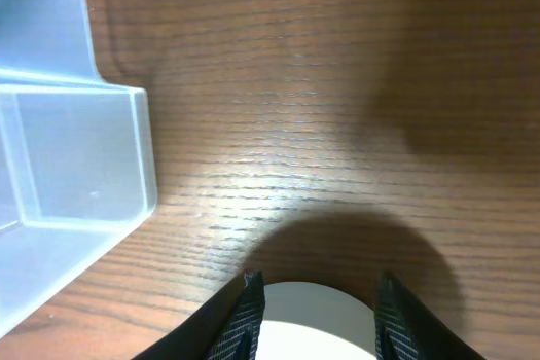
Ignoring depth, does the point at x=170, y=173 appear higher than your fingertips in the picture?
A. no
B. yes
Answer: B. yes
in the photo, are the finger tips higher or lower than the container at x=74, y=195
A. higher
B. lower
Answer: B. lower
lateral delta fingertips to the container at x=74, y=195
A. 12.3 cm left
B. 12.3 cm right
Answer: A. 12.3 cm left
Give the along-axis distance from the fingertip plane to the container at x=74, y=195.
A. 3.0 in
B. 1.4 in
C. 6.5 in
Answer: A. 3.0 in
